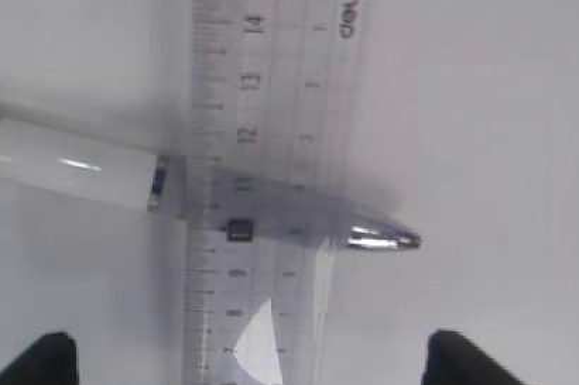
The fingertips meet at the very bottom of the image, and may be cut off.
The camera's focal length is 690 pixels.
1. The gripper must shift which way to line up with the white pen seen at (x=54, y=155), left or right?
left
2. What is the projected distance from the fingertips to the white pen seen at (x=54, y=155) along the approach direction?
roughly 20 millimeters
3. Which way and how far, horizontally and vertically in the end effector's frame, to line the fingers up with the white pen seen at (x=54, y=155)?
36 millimeters left and 35 millimeters up
